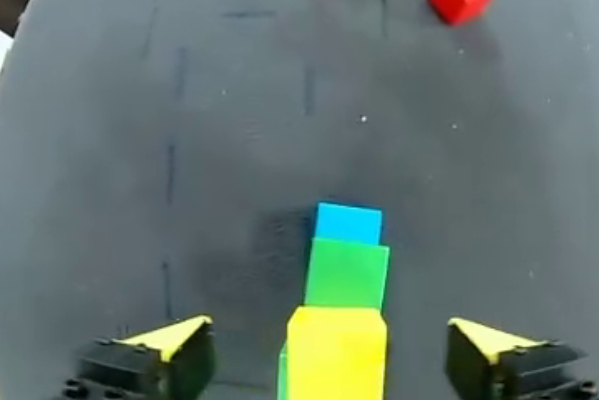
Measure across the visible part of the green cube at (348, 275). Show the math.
True span ≈ 3.0 cm
Edges: (309, 270), (385, 281)
Span in pixels = sqrt((385 - 309)^2 + (281 - 270)^2) = 77 px
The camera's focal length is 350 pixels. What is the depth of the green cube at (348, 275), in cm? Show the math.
Depth = focal length * true span / span in pixels = 350 * 3.0 / 77 = 13.6 cm
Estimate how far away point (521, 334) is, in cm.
18.4
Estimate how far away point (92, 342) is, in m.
0.184
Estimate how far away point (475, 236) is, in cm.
19.1
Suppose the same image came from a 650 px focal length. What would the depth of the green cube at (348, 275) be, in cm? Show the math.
Depth = focal length * true span / span in pixels = 650 * 3.0 / 77 = 25.3 cm
